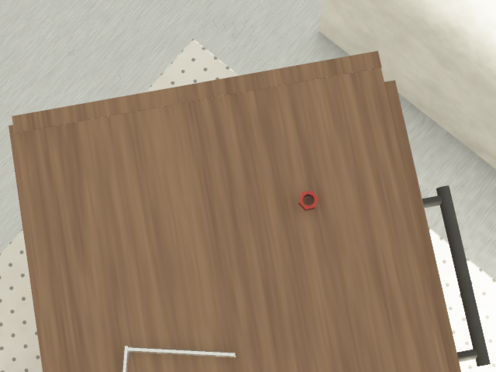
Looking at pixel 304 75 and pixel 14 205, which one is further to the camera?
pixel 14 205

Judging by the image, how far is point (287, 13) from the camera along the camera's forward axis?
183.6 centimetres

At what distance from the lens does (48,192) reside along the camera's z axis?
0.719 m

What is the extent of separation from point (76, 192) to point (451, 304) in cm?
53.8

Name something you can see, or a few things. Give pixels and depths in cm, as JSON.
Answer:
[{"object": "hex key", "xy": [170, 352], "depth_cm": 69.0}]

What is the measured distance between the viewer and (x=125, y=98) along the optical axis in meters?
0.733

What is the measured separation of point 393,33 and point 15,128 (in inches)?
38.66

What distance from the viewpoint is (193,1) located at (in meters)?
1.841

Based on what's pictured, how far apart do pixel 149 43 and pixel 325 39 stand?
330mm

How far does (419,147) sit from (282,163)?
1099 millimetres

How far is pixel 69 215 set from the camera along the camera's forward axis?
2.346 feet

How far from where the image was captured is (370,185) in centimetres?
71.8

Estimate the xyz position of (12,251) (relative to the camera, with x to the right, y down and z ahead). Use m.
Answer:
(-0.272, 0.075, 1.114)

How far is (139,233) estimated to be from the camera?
71.2cm

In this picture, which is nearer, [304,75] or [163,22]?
[304,75]

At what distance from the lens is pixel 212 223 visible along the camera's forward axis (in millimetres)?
713

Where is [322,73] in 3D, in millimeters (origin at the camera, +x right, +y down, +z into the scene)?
(56, -86, 736)

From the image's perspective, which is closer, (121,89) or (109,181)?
(109,181)
